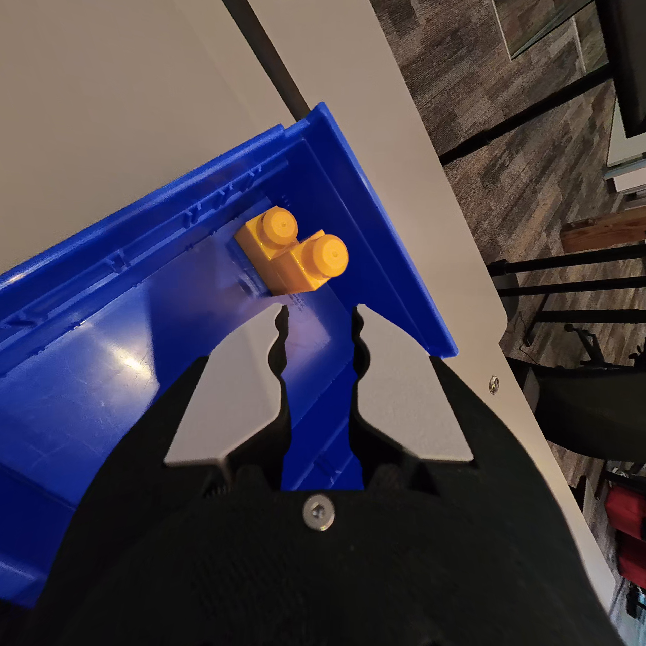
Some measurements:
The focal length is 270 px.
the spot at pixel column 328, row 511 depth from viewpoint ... 51 mm
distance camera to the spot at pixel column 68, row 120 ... 179 mm
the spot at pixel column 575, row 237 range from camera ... 2180 mm
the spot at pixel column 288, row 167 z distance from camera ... 205 mm
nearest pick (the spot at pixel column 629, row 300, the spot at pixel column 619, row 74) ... the spot at pixel column 619, row 74
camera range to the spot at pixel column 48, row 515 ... 168 mm
